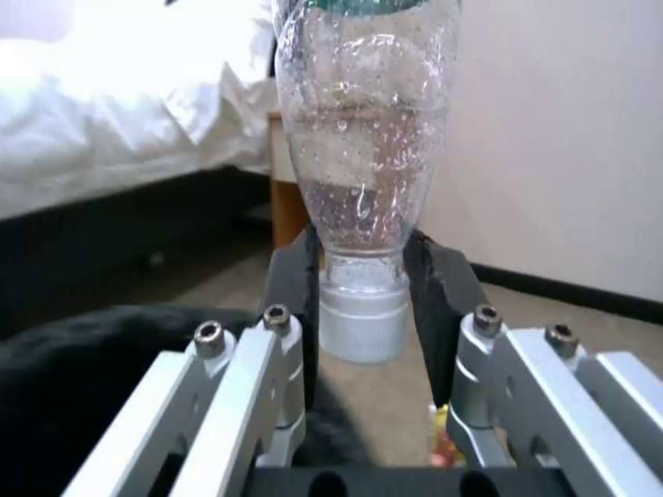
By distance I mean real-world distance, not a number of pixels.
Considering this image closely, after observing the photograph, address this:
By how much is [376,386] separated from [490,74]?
760 millimetres

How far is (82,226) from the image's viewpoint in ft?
2.430

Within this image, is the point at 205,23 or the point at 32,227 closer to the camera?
the point at 32,227

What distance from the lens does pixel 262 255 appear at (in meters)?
1.395

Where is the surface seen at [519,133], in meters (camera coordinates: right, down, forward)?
(0.554, -0.256, 0.982)

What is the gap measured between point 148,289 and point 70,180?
530 mm

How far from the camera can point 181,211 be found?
3.122ft

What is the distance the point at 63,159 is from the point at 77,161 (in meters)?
0.025

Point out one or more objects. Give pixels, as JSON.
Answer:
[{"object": "bottle", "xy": [363, 139]}]

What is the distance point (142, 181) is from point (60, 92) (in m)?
0.216

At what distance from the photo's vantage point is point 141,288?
3.834ft

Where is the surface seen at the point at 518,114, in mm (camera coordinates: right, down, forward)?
(544, -296, 972)

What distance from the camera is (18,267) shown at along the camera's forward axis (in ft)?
2.144

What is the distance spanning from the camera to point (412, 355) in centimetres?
83.2

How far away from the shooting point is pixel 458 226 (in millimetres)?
1145

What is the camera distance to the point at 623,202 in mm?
883

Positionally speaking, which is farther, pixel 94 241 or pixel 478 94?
pixel 478 94

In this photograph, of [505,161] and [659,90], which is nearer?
[659,90]
